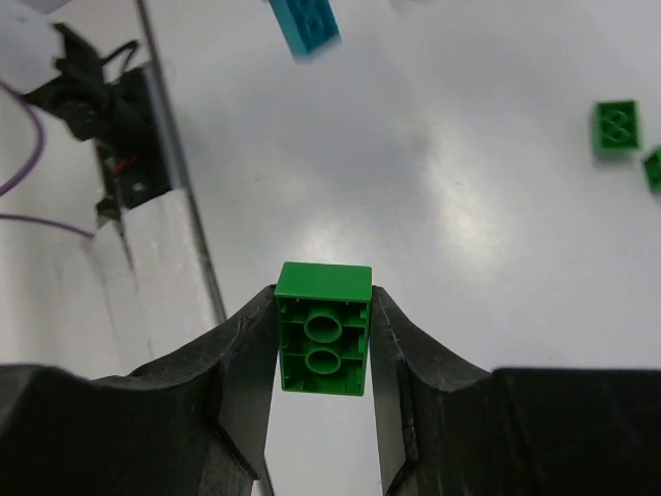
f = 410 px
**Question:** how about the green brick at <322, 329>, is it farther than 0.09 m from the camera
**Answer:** yes

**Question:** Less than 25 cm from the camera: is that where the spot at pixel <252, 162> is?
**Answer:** no

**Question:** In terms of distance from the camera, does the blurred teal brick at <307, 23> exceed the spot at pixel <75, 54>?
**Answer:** no

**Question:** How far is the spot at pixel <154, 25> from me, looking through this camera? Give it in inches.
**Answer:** approximately 22.9 in

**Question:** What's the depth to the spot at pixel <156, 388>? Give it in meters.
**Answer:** approximately 0.055 m

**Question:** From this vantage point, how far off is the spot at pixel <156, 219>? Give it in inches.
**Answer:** approximately 19.4 in

